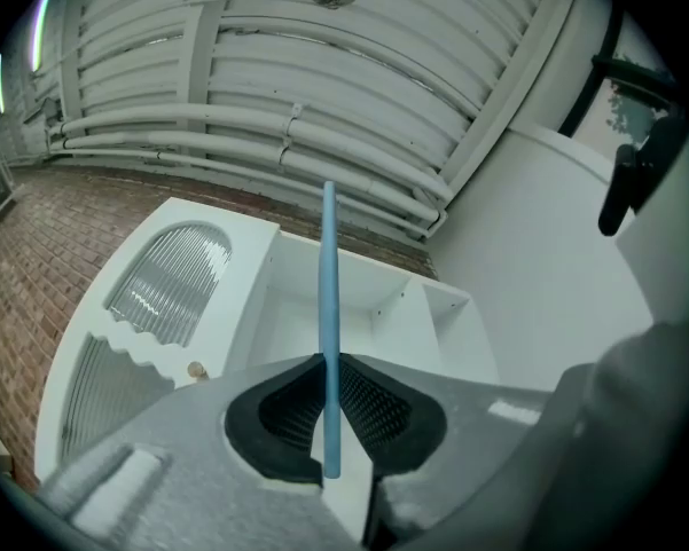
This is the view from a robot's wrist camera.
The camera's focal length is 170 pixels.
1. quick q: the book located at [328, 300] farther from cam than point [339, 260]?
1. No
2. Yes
1
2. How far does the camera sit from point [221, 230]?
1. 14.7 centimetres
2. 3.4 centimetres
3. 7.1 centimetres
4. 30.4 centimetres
4
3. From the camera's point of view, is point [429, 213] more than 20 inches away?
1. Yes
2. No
1
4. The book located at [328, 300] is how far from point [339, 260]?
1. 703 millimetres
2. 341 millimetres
2
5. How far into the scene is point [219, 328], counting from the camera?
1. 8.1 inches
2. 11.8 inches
1
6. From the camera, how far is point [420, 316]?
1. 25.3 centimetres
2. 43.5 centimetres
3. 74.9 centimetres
2
